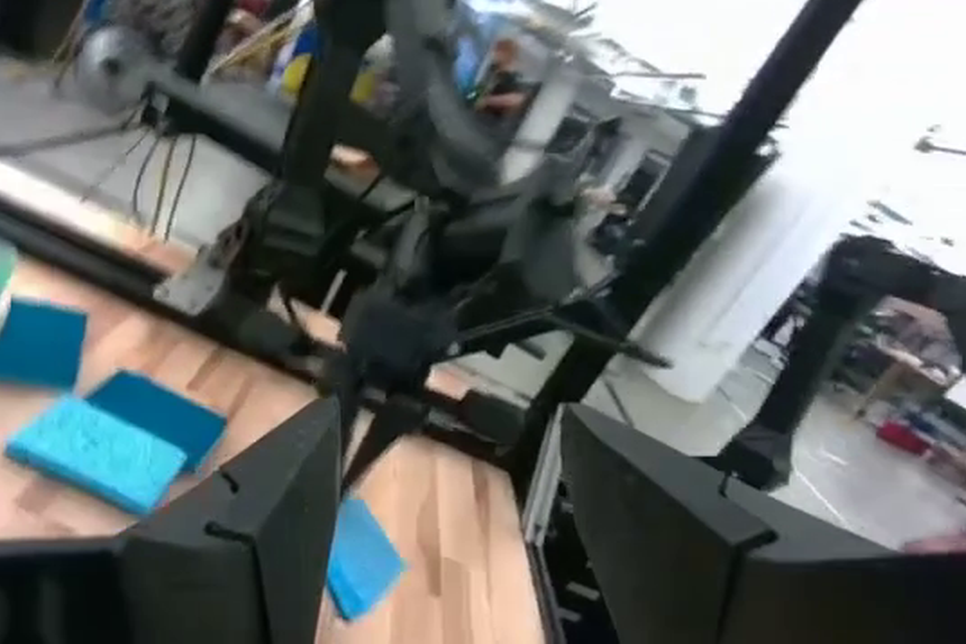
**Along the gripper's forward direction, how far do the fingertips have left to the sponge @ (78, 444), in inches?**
10.3

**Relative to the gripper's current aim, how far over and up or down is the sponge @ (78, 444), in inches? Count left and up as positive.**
9.6, -6.6

